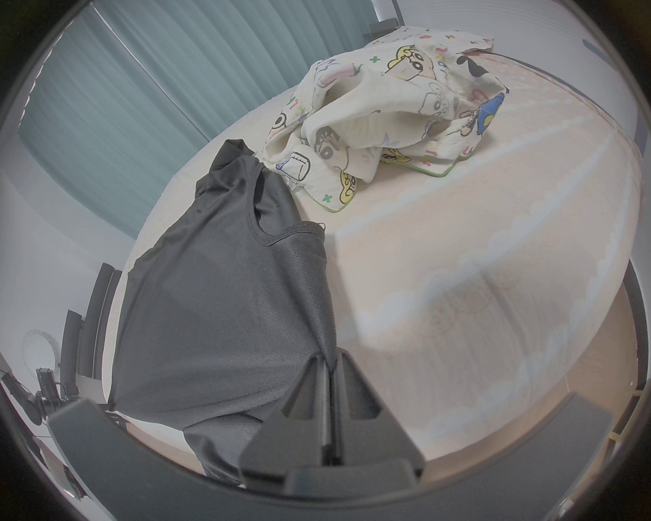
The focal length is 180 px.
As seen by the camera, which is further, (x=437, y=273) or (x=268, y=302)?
(x=268, y=302)

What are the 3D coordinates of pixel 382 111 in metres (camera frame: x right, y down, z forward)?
(0.034, -0.090, 0.083)

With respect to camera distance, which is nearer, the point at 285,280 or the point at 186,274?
the point at 285,280

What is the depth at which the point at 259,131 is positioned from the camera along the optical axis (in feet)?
1.36

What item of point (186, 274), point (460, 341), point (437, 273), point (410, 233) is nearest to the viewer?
point (460, 341)

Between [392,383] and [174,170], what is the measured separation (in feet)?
6.69

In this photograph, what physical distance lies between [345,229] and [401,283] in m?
0.07

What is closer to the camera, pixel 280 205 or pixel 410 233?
pixel 410 233

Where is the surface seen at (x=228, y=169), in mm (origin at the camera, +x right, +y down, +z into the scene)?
(-161, -151, 248)

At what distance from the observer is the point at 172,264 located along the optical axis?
211 millimetres

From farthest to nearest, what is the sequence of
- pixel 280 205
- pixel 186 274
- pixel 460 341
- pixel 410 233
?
1. pixel 186 274
2. pixel 280 205
3. pixel 410 233
4. pixel 460 341

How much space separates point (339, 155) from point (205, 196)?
0.27 metres

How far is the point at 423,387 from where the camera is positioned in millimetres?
76

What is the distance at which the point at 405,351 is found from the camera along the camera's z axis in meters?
0.09

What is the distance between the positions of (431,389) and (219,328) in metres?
0.16

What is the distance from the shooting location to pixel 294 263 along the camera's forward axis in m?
0.11

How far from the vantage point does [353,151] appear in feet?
0.41

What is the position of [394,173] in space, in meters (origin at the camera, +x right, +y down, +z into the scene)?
(0.067, -0.085, 0.155)

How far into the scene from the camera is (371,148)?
13.4 cm

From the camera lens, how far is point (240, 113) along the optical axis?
3.401ft

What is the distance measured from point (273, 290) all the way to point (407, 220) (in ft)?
0.37

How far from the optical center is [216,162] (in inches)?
10.23

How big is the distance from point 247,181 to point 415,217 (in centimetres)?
21.6
